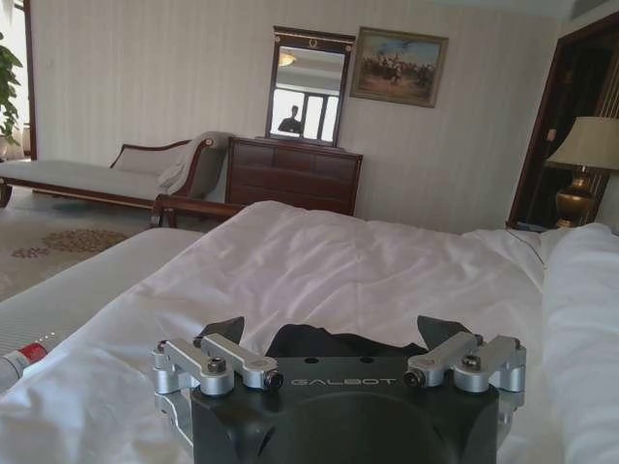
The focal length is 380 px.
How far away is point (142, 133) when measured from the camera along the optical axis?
369.7cm

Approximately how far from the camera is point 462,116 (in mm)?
3487

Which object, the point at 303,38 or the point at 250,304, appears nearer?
the point at 250,304

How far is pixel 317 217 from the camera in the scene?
5.377ft

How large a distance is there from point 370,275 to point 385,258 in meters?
0.219

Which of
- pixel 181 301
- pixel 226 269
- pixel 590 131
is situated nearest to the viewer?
pixel 181 301

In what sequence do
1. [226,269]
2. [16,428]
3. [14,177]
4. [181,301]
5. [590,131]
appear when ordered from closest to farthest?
[16,428] → [181,301] → [226,269] → [590,131] → [14,177]

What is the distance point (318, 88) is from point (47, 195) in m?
2.895

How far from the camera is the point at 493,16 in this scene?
3269mm

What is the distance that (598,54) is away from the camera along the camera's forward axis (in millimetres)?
2819

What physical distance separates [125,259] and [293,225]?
62.3 cm

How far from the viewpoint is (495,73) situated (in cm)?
338.0

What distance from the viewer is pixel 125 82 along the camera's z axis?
3587 millimetres

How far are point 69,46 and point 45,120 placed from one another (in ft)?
2.435

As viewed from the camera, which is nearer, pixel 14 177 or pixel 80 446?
pixel 80 446

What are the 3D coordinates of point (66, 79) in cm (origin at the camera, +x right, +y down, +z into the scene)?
(-233.3, -150.8, 361.0)

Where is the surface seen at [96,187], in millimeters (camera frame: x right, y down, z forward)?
(-1801, -424, 3186)

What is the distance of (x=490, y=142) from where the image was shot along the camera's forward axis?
3526 mm

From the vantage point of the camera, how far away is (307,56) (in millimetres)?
3405

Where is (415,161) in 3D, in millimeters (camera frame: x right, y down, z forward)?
(994, -718, 3614)

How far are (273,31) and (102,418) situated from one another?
3.615m

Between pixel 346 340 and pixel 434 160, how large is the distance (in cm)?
328.3
